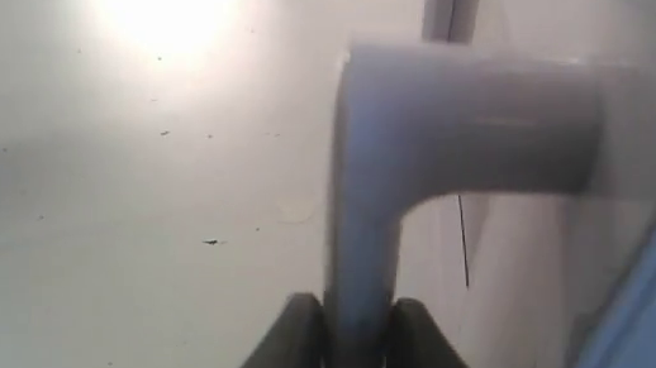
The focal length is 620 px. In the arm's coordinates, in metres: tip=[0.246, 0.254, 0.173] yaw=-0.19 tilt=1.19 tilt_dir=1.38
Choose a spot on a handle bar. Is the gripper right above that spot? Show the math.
Handle bar: at (362, 268)
Where the gripper would land: (351, 343)
Offset right in the image ≈ 0.001 m
Offset up in the image ≈ 0.000 m
Image right, in the arm's axes = (cos(yaw), sin(yaw)) = (cos(-0.19), sin(-0.19)) = (0.982, -0.189)
Image up, in the arm's axes = (-sin(yaw), cos(yaw)) = (0.189, 0.982)
Move = offset right · image right + offset up · image up = 0.001 · (0.982, -0.189) + 0.000 · (0.189, 0.982) = (0.001, 0.000) m
Target = tip + move = (0.246, 0.254) + (0.001, 0.000) = (0.247, 0.254) m
Distance to move = √(0.001² + 0.000²) = 0.001 m
Lined up (within 0.02 m)? 0.001 < 0.02, so yes
